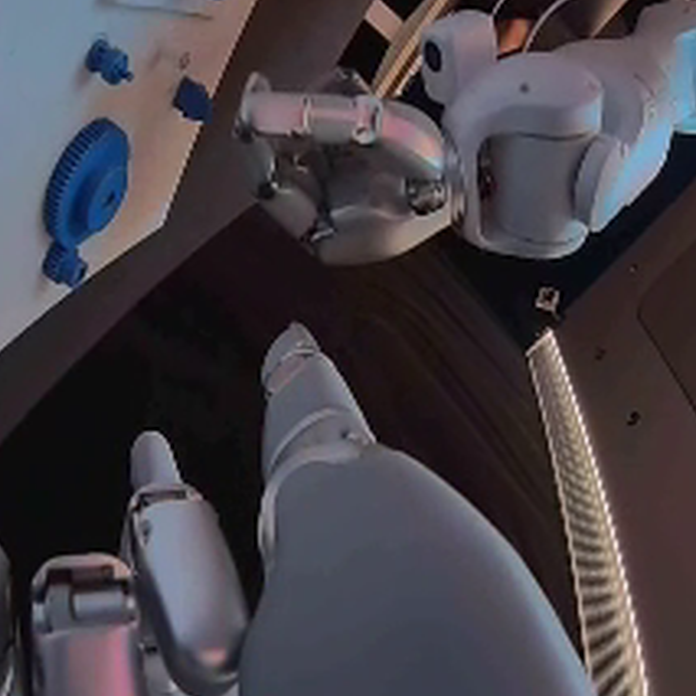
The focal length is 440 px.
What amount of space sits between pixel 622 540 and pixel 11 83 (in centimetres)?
203.0

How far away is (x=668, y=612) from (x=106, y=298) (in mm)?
1783

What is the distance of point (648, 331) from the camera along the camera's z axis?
2235 mm

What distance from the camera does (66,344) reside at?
335 mm

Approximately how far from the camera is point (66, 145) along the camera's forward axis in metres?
0.19

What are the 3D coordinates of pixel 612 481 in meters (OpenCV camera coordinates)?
(1.218, 0.406, 1.810)

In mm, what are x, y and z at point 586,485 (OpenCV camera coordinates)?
(1125, 441, 1887)

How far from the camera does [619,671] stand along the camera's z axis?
1.17 metres

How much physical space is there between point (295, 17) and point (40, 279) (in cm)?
31.0

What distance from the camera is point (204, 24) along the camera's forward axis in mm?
257

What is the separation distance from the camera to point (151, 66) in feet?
0.76

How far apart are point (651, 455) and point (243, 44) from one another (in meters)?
2.08

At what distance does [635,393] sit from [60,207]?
2.45 meters

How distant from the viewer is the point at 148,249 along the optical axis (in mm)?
416

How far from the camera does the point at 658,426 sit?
181.3 cm

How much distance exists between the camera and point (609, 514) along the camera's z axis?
67.13 inches

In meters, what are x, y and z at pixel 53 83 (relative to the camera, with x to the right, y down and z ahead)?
(-0.119, -0.101, 0.160)
